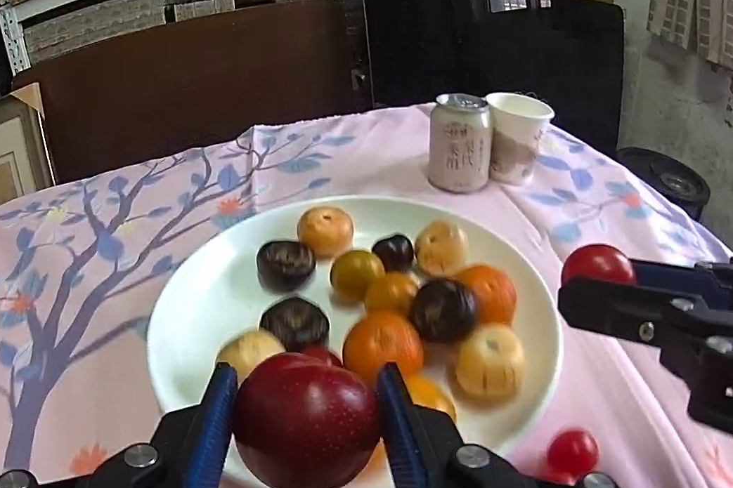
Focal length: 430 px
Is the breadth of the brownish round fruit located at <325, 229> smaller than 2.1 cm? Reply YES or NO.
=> NO
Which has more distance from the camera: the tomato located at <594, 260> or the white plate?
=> the white plate
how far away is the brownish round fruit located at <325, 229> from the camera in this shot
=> 32.7 cm
